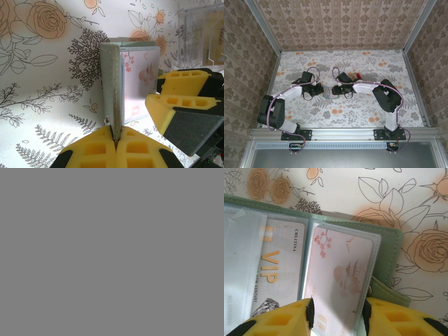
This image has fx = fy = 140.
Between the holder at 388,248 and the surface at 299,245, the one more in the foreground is the holder at 388,248.
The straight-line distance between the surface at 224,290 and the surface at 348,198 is 10.8 centimetres.
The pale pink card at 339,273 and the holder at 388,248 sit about 3.7 centimetres from each other.
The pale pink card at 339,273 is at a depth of 9.6 centimetres.
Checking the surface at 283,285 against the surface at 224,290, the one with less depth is the surface at 224,290.
